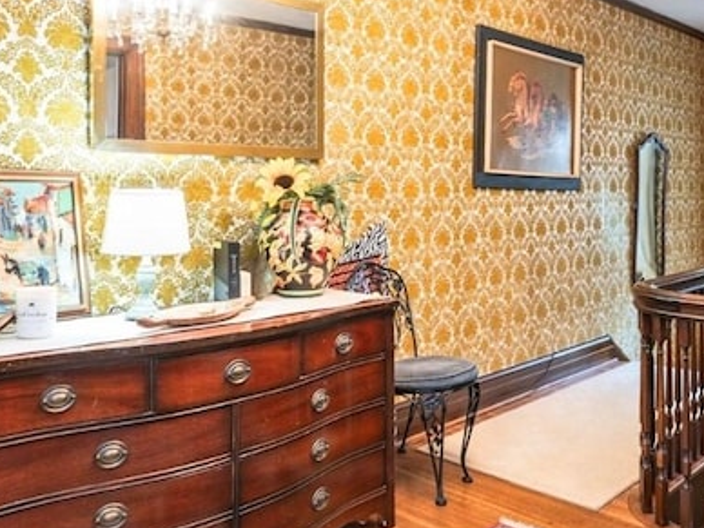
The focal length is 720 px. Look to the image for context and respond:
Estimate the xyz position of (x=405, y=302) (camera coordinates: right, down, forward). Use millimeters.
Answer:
(274, 194, 3638)

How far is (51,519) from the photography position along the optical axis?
1872mm

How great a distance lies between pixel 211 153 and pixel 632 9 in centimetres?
389

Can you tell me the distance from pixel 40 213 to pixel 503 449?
2.42m

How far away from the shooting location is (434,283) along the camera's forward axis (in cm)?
386

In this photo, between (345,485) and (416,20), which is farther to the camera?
(416,20)

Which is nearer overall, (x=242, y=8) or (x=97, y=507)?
(x=97, y=507)

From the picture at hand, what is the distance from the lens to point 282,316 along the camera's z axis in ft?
7.56

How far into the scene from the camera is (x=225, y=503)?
84.6 inches

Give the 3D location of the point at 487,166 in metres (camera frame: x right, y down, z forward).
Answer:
(0.79, -0.57, 4.15)

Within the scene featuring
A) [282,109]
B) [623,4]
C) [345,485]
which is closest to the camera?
[345,485]

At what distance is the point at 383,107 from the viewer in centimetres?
356

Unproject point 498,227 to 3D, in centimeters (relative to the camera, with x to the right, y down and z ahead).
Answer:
(88, -22, 427)

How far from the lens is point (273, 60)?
303 cm

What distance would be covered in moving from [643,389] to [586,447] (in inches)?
35.0

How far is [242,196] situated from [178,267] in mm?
404

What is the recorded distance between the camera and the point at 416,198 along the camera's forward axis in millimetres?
3745

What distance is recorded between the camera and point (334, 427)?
8.27 ft

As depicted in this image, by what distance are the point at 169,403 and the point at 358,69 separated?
199cm

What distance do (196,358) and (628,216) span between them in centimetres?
431

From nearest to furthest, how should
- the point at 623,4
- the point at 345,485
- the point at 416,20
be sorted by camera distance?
the point at 345,485, the point at 416,20, the point at 623,4

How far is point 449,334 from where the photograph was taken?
13.0 ft
